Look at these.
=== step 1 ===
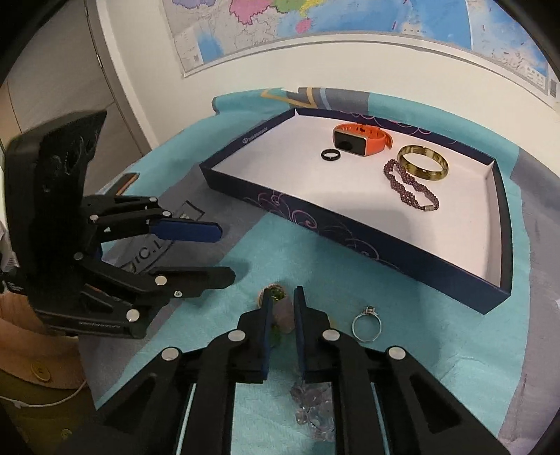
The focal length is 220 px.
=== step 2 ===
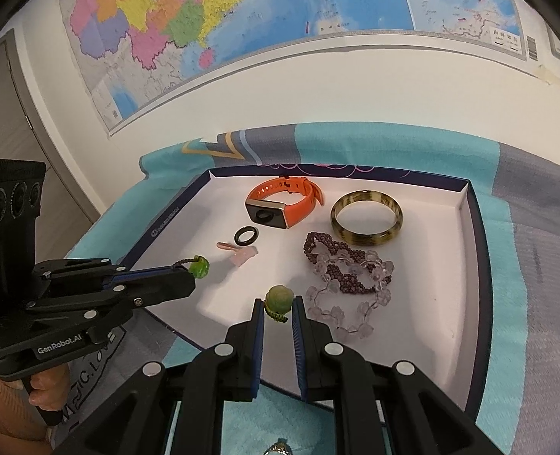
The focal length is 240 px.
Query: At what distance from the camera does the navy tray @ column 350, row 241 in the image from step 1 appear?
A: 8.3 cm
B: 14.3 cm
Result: B
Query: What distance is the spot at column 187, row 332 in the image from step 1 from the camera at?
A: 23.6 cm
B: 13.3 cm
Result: B
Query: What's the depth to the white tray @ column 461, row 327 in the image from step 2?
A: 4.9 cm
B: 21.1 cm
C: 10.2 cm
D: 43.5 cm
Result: C
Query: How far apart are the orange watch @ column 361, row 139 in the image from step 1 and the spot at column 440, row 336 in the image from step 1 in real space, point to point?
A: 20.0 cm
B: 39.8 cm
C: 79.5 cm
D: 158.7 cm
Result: A
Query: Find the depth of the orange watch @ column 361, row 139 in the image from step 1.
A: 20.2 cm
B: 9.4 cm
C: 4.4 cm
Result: A
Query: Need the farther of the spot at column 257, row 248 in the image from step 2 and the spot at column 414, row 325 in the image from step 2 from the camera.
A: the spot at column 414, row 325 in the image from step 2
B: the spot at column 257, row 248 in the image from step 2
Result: B
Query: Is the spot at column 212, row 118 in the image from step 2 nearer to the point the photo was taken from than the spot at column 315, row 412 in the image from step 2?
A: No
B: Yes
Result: A
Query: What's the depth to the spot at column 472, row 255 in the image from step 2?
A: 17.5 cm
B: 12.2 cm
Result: B
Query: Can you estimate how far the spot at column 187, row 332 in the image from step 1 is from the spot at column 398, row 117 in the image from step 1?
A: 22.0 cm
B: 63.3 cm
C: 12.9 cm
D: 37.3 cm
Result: D
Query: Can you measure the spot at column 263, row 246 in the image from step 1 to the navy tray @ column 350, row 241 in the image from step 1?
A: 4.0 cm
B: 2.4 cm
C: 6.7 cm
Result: C
